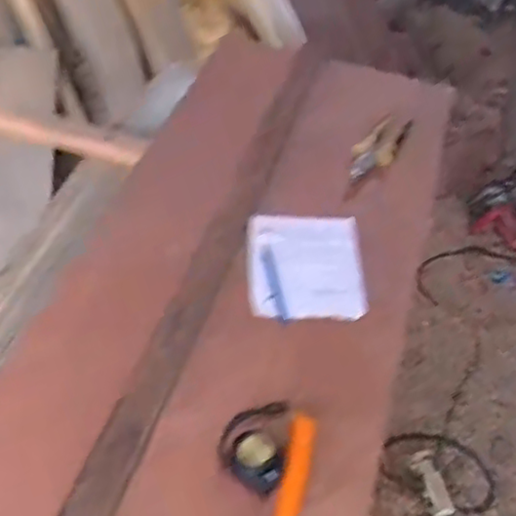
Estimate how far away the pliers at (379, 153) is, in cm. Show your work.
Edge pixels: (412, 119), (346, 200)
Actual size across the line of sight: about 17.9 cm
Size in pixels = sqrt((412 - 346)^2 + (200 - 119)^2) = 104 px
Focal length: about 670 px
Distance = focal length * actual size / size in pixels = 670 * 17.9 / 104 = 115.3 cm
